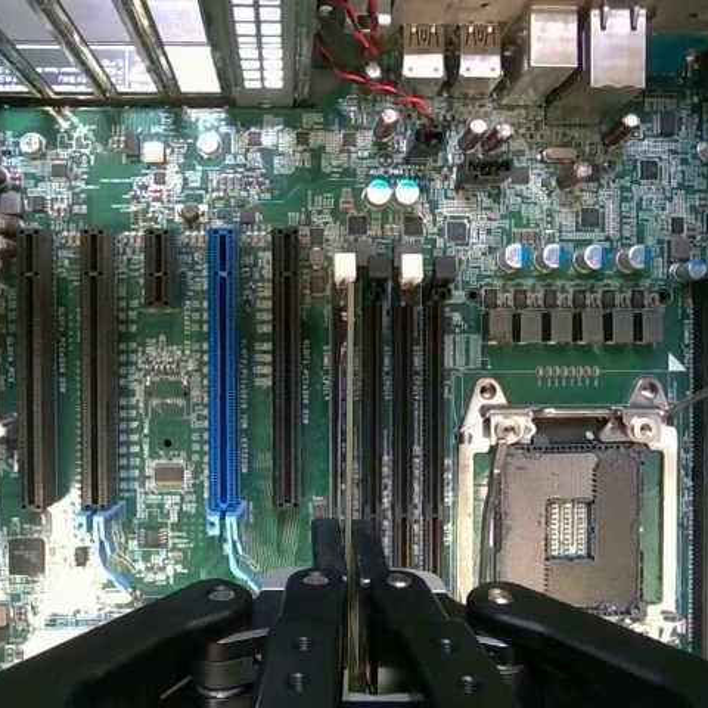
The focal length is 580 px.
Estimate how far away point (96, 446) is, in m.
0.19
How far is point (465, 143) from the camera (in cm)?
19.0
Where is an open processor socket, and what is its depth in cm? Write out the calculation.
Position in the image: (564, 515)
Edges: (457, 508), (677, 508)
Size in the image = 677 - 457 = 220 px
Real size ≈ 7.6 cm
Distance = focal length × real size / size in the image = 580 × 7.6 / 220 = 20.0 cm
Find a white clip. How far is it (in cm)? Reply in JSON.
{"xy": [342, 266], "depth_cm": 17.6}
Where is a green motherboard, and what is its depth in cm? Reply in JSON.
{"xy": [168, 369], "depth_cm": 19.3}
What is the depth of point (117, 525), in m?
0.19
